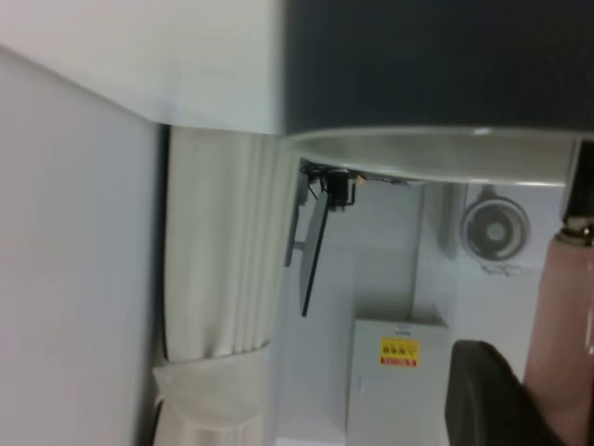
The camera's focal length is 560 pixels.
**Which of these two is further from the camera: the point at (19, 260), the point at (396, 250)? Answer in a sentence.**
The point at (396, 250), it's more distant.

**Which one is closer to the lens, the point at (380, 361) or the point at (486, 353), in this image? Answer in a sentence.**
The point at (486, 353) is in front.

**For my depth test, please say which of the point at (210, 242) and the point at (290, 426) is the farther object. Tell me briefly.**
Probably the point at (290, 426).

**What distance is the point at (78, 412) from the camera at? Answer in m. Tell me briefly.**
Roughly 0.617 metres.

